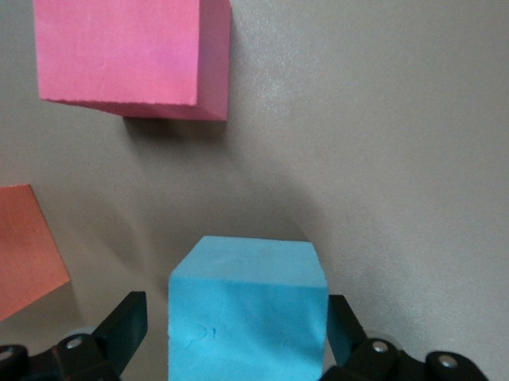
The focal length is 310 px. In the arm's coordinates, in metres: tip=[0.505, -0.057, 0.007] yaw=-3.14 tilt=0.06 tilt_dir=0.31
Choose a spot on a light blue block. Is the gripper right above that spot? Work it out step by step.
Light blue block: at (247, 309)
Going straight down, the gripper lands at: (237, 310)
Offset right in the picture ≈ 0.010 m
Offset up in the picture ≈ 0.023 m
Picture right, in the arm's axes = (cos(yaw), sin(yaw)) = (cos(-3.14), sin(-3.14)) = (-1.000, -0.002)
Picture up, in the arm's axes = (-sin(yaw), cos(yaw)) = (0.002, -1.000)
Move = offset right × picture right + offset up × picture up = 0.010 × (-1.000, -0.002) + 0.023 × (0.002, -1.000) = (-0.010, -0.023) m
New position = tip + move = (0.505, -0.057) + (-0.010, -0.023) = (0.495, -0.080) m
Length of the move = √((-0.010)² + (-0.023)²) = 0.025 m
Lined up (within 0.02 m)? 0.025 ≥ 0.02, so no
